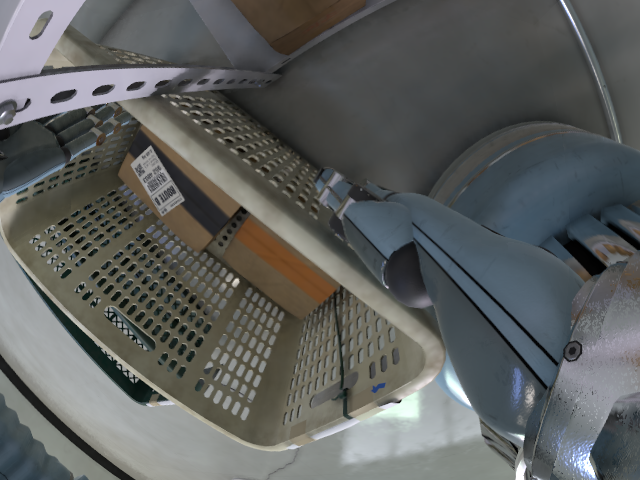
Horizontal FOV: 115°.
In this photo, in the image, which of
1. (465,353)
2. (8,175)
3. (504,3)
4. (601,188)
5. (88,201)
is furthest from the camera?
(88,201)

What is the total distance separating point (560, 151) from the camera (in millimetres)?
261

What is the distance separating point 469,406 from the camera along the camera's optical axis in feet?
1.325

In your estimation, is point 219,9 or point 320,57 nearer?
point 219,9

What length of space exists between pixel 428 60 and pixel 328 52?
15.5cm

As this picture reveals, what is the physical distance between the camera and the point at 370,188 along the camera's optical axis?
7.70 inches

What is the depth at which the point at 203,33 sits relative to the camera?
0.442 meters

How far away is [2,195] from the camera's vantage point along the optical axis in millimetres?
156

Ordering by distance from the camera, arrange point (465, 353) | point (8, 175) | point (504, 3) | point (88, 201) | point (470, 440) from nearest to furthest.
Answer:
point (465, 353)
point (8, 175)
point (504, 3)
point (88, 201)
point (470, 440)

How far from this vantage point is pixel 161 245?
0.564 metres

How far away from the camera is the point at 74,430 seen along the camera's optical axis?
1.869 meters

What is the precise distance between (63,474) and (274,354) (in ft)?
1.517

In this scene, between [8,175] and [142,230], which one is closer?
[8,175]

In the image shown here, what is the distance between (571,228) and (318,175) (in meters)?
0.257

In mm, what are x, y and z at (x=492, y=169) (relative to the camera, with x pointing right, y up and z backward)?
(206, 84, -335)

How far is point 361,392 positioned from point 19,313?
1.734m

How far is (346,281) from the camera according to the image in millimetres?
256

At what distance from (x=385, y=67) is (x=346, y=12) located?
132mm

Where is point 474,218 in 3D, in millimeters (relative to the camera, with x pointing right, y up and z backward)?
(164, 23, -309)

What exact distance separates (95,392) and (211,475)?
2.583ft

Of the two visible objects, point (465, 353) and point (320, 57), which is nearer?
point (465, 353)

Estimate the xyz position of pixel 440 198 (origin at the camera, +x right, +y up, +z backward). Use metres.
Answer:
(0.170, 0.059, -0.425)

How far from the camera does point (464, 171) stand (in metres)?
0.396
